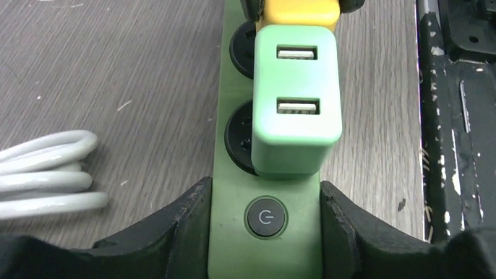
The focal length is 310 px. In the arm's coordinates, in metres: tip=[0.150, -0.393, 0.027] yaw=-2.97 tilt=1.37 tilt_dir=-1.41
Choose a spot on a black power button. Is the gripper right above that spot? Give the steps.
Black power button: at (266, 212)
Where the gripper would land: (264, 186)
Offset right in the picture ≈ 0.001 m
Offset up in the picture ≈ -0.018 m
Picture right, in the arm's axes = (cos(yaw), sin(yaw)) = (cos(-2.97), sin(-2.97)) = (-0.985, -0.171)
Picture up, in the arm's axes = (-sin(yaw), cos(yaw)) = (0.171, -0.985)
Move = offset right * picture right + offset up * picture up = 0.001 * (-0.985, -0.171) + (-0.018) * (0.171, -0.985) = (-0.004, 0.018) m
Goal = tip + move = (0.150, -0.393) + (-0.004, 0.018) = (0.146, -0.375) m
Distance to move = sqrt((-0.004)^2 + 0.018^2) = 0.018 m
Lined up (within 0.02 m)? 0.018 < 0.02, so yes
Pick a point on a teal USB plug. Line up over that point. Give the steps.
Teal USB plug: at (296, 91)
Where the gripper would land: (264, 186)
Offset right in the picture ≈ 0.009 m
Offset up in the picture ≈ 0.005 m
Picture right, in the arm's axes = (cos(yaw), sin(yaw)) = (cos(-2.97), sin(-2.97)) = (-0.985, -0.171)
Picture up, in the arm's axes = (-sin(yaw), cos(yaw)) = (0.171, -0.985)
Move = offset right * picture right + offset up * picture up = 0.009 * (-0.985, -0.171) + 0.005 * (0.171, -0.985) = (-0.008, -0.006) m
Goal = tip + move = (0.150, -0.393) + (-0.008, -0.006) = (0.142, -0.399) m
Distance to move = sqrt((-0.008)^2 + (-0.006)^2) = 0.010 m
Lined up already (within 0.02 m)? 0.010 < 0.02, so yes
